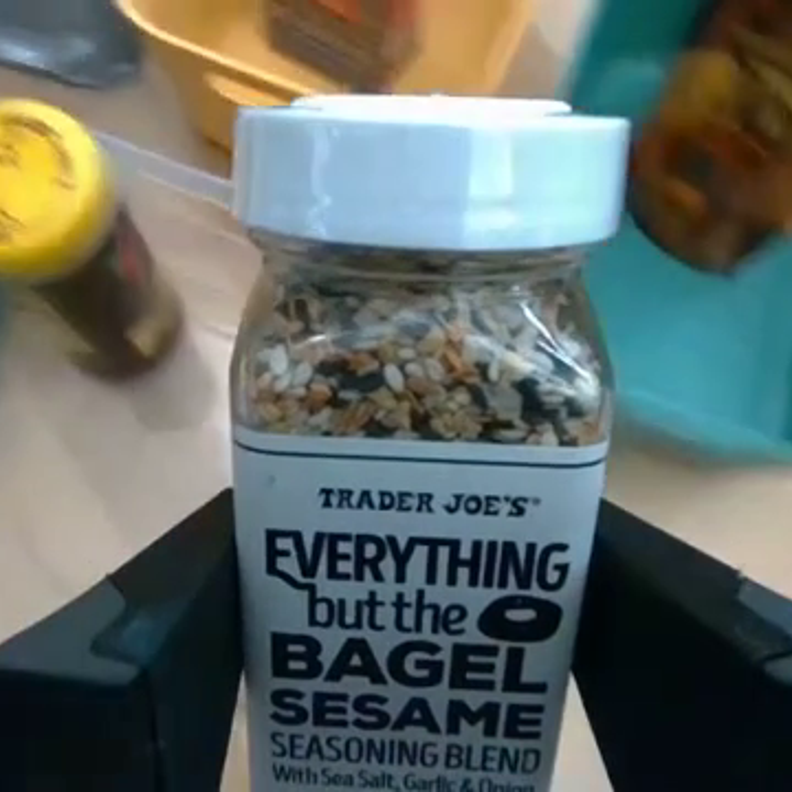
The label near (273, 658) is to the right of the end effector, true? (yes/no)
no

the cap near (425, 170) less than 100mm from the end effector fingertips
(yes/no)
yes

